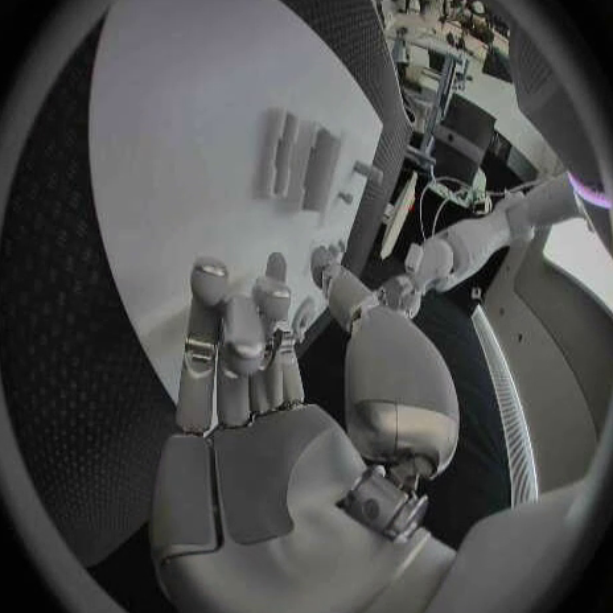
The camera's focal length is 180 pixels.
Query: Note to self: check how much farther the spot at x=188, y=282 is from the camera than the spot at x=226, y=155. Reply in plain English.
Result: The camera's distance to the spot at x=188, y=282 is greater than its distance to the spot at x=226, y=155 by 2.1 centimetres.
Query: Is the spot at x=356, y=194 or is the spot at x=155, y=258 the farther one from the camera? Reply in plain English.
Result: For the spot at x=356, y=194 versus the spot at x=155, y=258, the deeper object is the spot at x=356, y=194.
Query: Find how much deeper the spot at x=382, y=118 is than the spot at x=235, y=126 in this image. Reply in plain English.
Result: The distance from the camera to the spot at x=382, y=118 exceeds that to the spot at x=235, y=126 by 15.4 centimetres.
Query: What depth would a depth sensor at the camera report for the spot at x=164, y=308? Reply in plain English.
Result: In this image, the depth of the spot at x=164, y=308 is roughly 10.0 centimetres.
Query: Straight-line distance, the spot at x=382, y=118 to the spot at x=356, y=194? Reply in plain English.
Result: The direct distance between the spot at x=382, y=118 and the spot at x=356, y=194 works out to 13.6 centimetres.
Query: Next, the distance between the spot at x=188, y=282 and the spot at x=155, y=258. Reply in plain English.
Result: Straight-line distance, the spot at x=188, y=282 to the spot at x=155, y=258: 3.1 centimetres.
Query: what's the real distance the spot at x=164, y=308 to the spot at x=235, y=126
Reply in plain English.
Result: The vector from the spot at x=164, y=308 to the spot at x=235, y=126 has a length of 10.8 centimetres.
